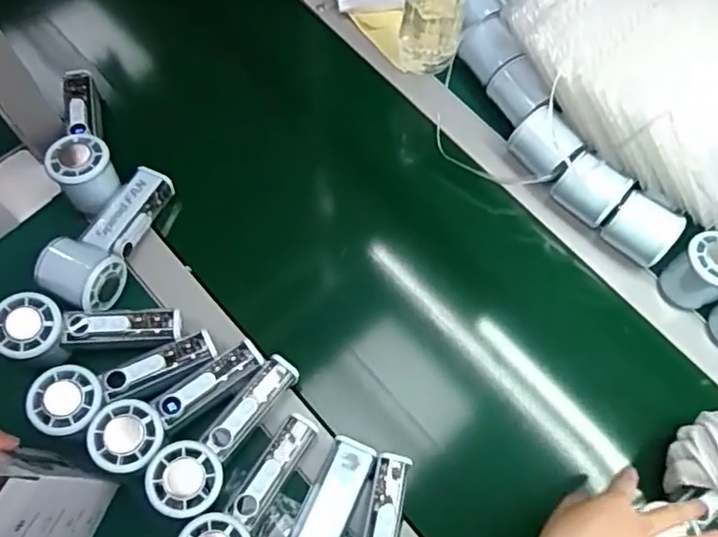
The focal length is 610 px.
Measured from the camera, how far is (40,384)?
49.0 cm

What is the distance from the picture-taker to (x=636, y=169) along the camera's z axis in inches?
23.17

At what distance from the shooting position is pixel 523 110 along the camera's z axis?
64.8 centimetres

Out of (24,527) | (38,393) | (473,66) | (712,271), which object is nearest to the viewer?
(24,527)

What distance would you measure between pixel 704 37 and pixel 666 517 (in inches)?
16.10

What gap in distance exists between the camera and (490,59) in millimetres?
659

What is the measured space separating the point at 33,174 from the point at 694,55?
642 millimetres

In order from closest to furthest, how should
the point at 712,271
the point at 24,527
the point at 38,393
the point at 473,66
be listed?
the point at 24,527 < the point at 38,393 < the point at 712,271 < the point at 473,66

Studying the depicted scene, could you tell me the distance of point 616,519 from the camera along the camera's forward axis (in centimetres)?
42.0

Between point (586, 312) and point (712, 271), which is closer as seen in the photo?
point (712, 271)

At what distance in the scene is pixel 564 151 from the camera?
2.016ft

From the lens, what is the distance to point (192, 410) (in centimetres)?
51.4

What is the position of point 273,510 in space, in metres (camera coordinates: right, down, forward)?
(-0.073, 0.206, 0.509)

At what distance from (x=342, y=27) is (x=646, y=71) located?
0.34 m

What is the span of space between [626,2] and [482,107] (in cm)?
16.6

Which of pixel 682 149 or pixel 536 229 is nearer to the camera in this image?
pixel 682 149

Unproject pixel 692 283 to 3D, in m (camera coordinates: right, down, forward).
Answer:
(0.317, 0.015, 0.582)

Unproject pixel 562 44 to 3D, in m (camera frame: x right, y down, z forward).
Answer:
(0.184, -0.202, 0.565)

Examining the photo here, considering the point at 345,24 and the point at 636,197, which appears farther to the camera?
the point at 345,24

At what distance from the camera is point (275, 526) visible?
504mm

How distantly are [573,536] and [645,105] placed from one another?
1.178 feet

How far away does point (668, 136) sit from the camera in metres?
0.53

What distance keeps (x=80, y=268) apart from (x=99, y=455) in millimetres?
171
